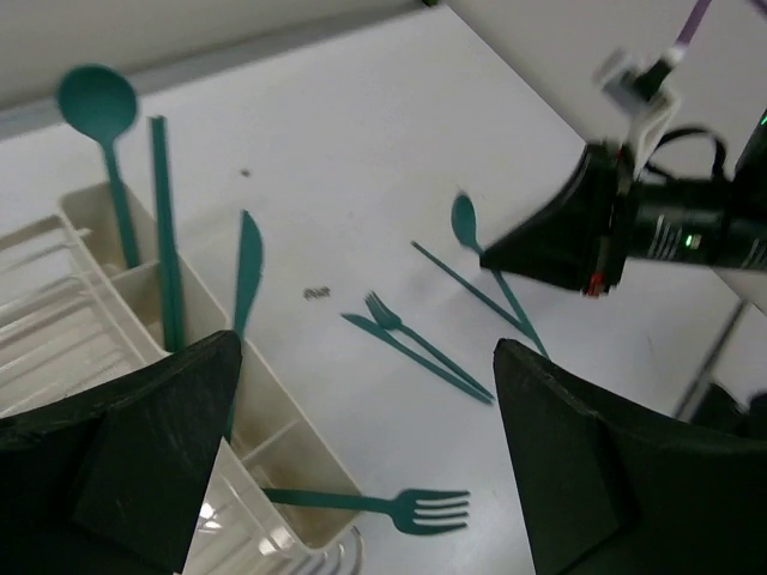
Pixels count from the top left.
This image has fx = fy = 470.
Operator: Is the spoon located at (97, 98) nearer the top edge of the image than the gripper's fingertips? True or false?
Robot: True.
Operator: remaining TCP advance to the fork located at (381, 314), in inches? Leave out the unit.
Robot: 8.9
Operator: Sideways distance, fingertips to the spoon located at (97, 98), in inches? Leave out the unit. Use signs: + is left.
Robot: +6.3
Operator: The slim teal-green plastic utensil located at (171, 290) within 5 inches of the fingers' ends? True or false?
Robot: False.
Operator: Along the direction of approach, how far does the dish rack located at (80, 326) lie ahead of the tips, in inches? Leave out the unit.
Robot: 5.8
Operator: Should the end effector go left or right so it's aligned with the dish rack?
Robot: left
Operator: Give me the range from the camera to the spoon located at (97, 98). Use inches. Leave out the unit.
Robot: 10.5
